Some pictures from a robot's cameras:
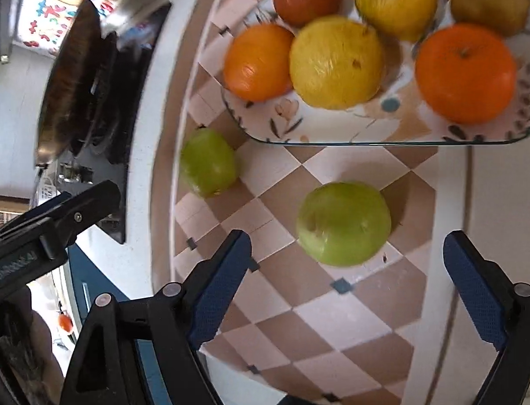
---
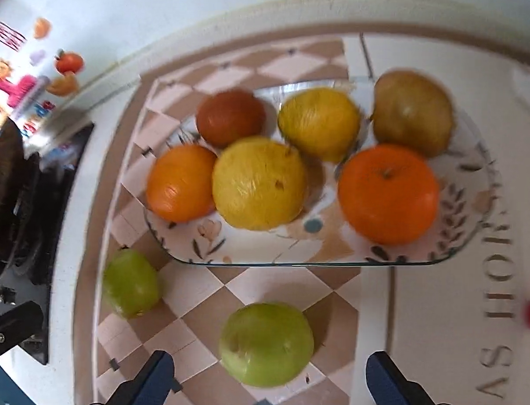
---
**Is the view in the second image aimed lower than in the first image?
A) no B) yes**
A)

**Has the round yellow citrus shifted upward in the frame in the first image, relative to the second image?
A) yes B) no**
A)

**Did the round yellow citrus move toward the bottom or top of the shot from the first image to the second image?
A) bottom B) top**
A)

